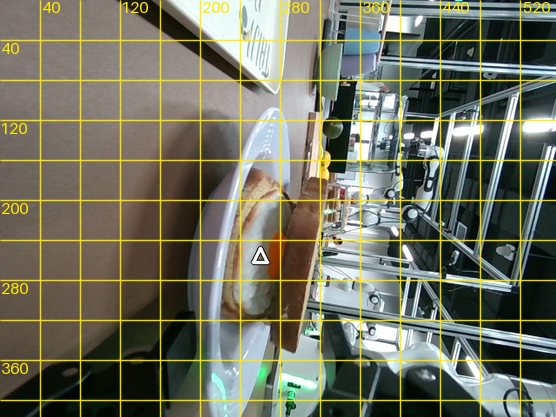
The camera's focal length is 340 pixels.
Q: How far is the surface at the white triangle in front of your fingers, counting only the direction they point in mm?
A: 63
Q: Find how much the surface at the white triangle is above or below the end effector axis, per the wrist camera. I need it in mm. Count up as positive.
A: 28
